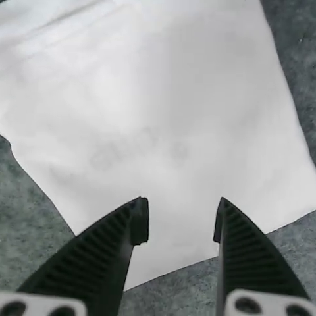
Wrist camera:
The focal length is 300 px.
Depth estimate for the point at (27, 301), please. 7.2 centimeters
For this image, is the folded white shirt at (149, 112) less than 8 centimeters away from the camera? (yes/no) no
How far apart, point to point, are the folded white shirt at (149, 112) and the point at (307, 95)? 8.9 centimeters
In three-dimensional space, how far apart are the point at (166, 95) and the point at (94, 134)? 4.6 centimeters
what is distance of the point at (166, 95) to the camera 16.2 centimeters
Calculate the distance from the point at (27, 301) to the point at (154, 180). 11.2 centimeters
Q: distance between the point at (154, 154) and the point at (19, 101)? 8.0 centimeters
